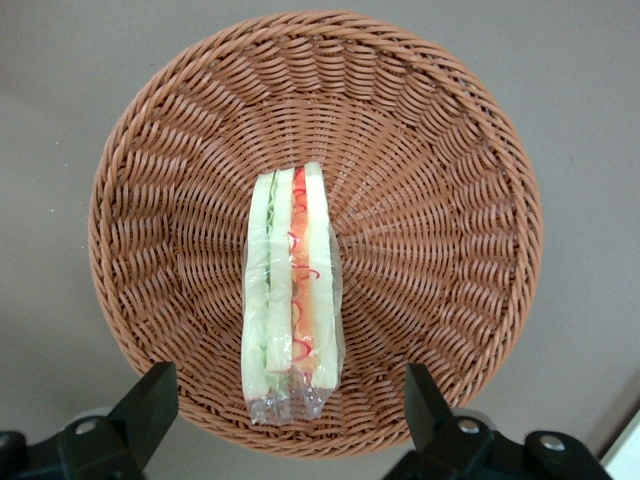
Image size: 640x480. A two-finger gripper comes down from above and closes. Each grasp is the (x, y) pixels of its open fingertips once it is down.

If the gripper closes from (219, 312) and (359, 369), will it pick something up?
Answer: Yes

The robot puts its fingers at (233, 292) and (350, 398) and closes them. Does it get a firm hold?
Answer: No

